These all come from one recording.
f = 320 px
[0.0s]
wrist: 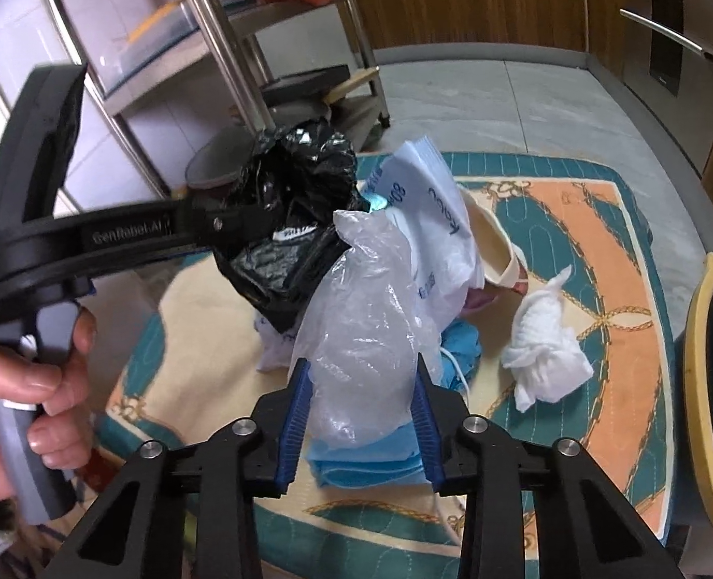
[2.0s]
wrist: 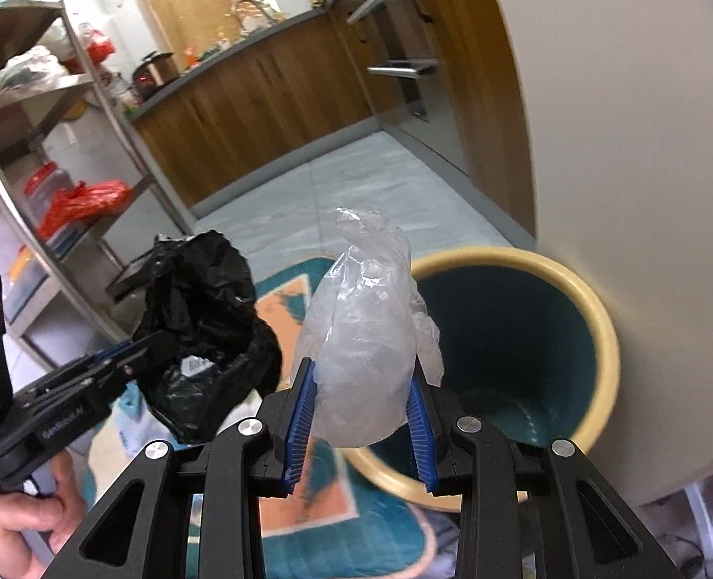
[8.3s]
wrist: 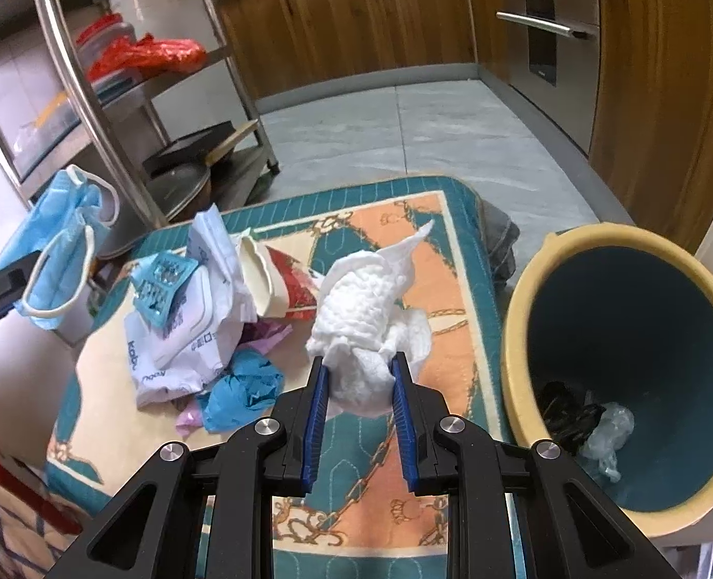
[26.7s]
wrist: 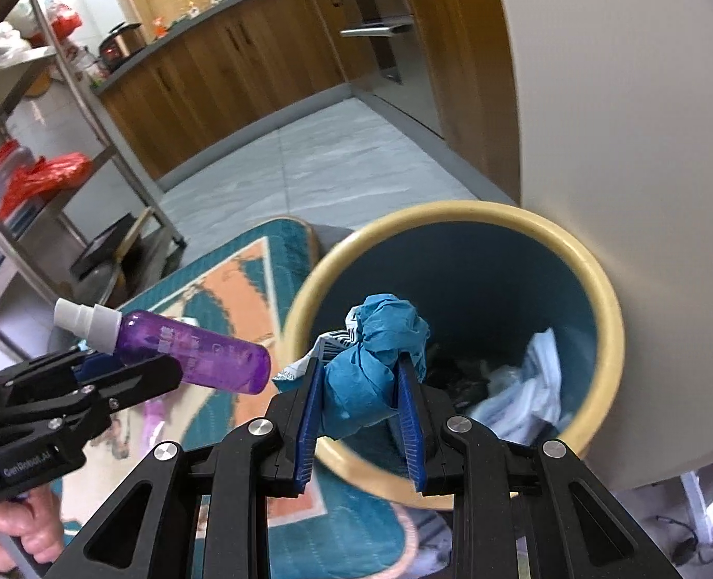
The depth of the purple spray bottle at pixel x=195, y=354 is 14.2 cm.
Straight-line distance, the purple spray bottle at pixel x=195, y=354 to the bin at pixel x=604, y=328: 25.1 cm.
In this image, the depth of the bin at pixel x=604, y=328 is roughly 16.8 cm.
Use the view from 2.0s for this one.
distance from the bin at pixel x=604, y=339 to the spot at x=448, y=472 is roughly 22.0 cm
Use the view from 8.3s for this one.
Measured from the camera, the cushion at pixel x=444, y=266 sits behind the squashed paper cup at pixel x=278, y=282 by 4.8 cm.
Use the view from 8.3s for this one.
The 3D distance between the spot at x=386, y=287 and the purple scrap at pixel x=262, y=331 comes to 14.1 cm.
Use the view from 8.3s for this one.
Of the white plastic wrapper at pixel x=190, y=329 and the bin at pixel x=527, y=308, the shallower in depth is the bin.
